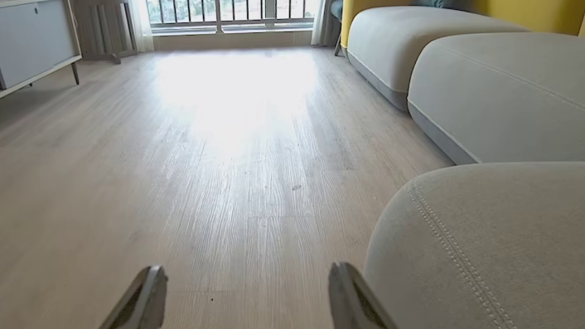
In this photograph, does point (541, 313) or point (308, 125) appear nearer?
point (541, 313)

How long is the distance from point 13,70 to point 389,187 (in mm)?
1708

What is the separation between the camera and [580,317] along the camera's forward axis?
296mm

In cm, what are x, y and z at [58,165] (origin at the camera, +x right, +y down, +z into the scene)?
(-84.4, -0.1, 139.0)

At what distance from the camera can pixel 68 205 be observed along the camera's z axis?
3.717 feet

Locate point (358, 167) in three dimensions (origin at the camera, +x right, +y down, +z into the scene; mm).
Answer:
(211, 14, 1370)

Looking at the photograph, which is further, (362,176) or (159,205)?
(362,176)

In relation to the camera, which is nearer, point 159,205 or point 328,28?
point 159,205

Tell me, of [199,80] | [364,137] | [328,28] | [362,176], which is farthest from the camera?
[328,28]

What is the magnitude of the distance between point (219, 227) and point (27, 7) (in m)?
1.676

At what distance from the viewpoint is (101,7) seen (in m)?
3.099

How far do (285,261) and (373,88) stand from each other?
61.02 inches

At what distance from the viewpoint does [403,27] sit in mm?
1853

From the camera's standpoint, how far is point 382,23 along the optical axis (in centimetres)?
212.5

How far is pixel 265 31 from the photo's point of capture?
3.635m

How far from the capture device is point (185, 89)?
2341 mm

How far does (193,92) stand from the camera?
2.269 meters

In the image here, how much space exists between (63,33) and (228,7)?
1.799 meters

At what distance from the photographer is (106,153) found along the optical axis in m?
1.488

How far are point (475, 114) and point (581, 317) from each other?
967 mm

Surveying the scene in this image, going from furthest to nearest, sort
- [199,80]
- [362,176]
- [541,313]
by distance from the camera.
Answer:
[199,80] > [362,176] > [541,313]

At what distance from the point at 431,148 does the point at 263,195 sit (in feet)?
2.176

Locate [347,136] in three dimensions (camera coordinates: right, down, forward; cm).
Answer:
(20.8, -10.5, 163.2)
